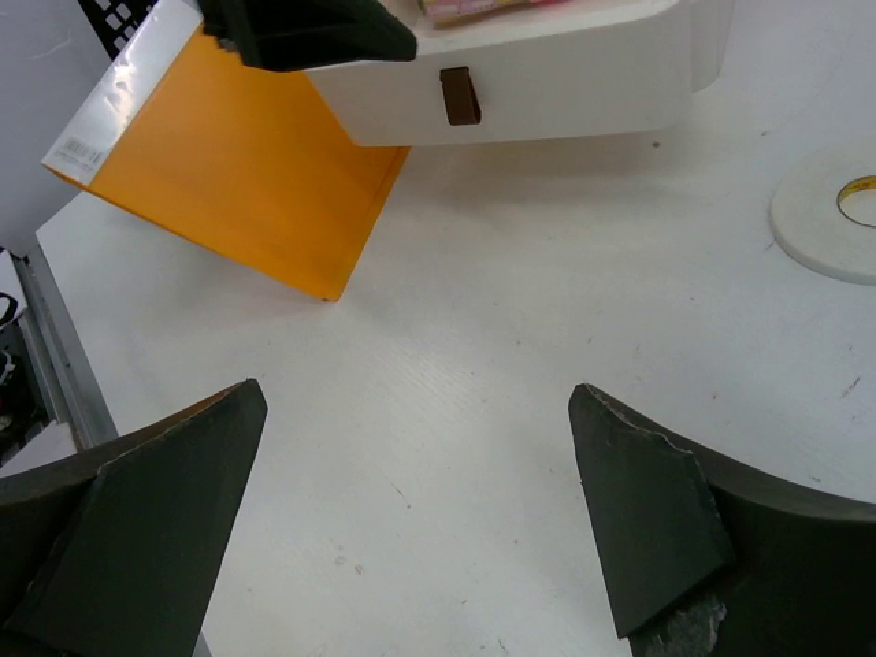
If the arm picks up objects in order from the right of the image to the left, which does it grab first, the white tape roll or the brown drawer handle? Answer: The white tape roll.
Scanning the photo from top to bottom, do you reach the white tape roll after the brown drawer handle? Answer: Yes.
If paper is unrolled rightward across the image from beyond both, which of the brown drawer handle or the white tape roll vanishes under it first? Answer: The brown drawer handle.
